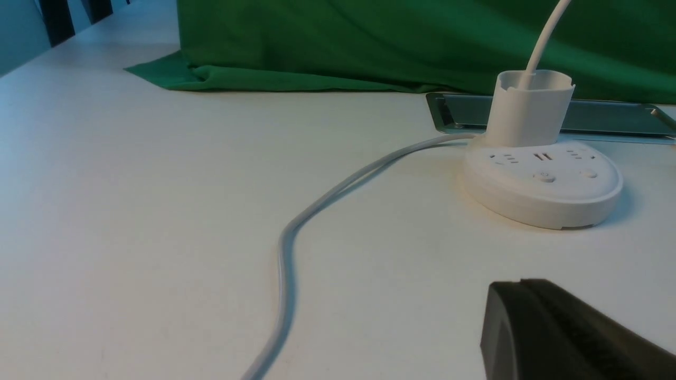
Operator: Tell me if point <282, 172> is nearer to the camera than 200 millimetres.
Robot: no
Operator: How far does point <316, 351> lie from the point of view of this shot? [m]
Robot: The camera is 0.29 metres from point <316, 351>.
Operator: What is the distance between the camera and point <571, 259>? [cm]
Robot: The camera is 37 centimetres from point <571, 259>.
